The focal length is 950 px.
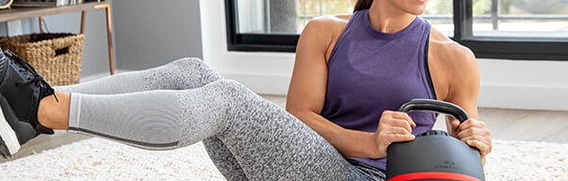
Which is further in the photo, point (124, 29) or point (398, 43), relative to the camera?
point (124, 29)

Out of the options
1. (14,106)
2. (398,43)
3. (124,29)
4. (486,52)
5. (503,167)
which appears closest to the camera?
(14,106)

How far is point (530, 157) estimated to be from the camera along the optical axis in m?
2.59

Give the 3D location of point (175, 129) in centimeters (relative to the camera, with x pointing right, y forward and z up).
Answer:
(-16, 140, -6)

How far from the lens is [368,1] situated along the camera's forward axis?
177 cm

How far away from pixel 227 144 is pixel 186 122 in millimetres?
137

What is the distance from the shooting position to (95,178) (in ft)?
8.33

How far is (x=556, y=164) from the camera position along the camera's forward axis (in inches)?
98.6

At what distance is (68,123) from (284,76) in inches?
97.0

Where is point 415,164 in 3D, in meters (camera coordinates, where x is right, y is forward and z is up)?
(0.20, 1.41, -0.11)

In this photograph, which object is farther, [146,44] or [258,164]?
[146,44]

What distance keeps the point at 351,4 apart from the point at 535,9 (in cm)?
72

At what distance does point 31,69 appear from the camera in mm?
1512

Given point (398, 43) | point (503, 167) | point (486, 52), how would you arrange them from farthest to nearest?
point (486, 52) > point (503, 167) > point (398, 43)

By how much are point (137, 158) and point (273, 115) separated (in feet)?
4.20

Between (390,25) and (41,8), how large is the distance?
190 cm

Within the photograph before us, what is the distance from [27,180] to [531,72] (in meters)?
1.82

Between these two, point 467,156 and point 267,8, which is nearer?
point 467,156

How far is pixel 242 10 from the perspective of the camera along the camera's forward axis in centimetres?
400

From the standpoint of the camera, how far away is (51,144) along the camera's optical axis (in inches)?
120

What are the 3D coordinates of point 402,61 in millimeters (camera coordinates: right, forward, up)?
(210, 1680, 51)

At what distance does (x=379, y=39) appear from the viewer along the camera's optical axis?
170cm

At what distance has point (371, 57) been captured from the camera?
5.55 ft
